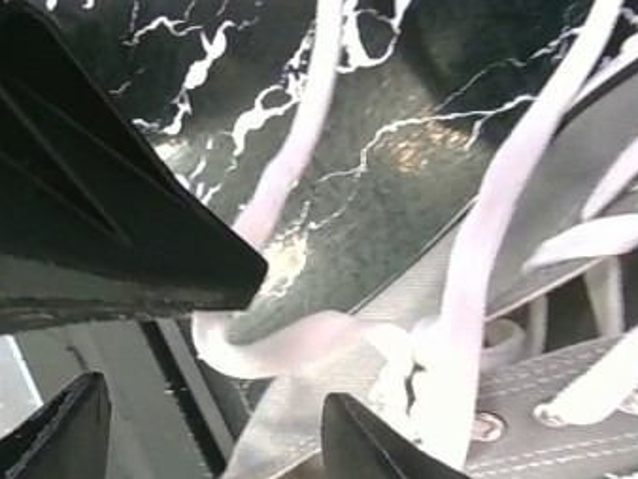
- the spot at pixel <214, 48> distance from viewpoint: 29.4 centimetres
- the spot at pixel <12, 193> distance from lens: 13.7 centimetres
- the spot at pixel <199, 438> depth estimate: 34.2 centimetres
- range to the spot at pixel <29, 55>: 15.3 centimetres
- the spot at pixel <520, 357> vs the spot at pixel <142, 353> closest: the spot at pixel <520, 357>
